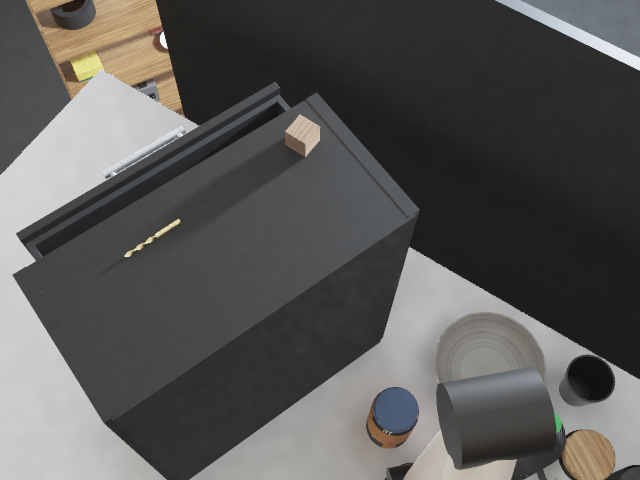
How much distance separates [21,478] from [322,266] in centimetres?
70.6

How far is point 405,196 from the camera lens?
3.079 feet

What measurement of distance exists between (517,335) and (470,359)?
9.1 cm

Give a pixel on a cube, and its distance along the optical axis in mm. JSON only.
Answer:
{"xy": [302, 135], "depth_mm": 937}

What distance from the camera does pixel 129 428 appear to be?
2.872ft

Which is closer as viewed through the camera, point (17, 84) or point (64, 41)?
point (64, 41)

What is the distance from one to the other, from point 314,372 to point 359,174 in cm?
41.0

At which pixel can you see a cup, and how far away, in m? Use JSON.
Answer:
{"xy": [587, 381], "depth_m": 1.345}

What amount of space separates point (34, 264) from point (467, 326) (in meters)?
0.758

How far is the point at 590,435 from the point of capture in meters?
1.166

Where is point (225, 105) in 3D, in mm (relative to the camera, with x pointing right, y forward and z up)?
(-227, 1887, 323)

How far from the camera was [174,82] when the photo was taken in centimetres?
236.2

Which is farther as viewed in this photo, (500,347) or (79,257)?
(500,347)

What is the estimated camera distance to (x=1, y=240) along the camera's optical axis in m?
1.446

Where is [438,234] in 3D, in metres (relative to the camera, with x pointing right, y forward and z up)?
(0.270, 1.795, 0.013)

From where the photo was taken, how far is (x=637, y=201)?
130.4cm

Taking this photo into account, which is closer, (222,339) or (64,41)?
(222,339)

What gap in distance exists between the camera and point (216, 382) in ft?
3.108

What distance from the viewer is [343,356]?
1.280m
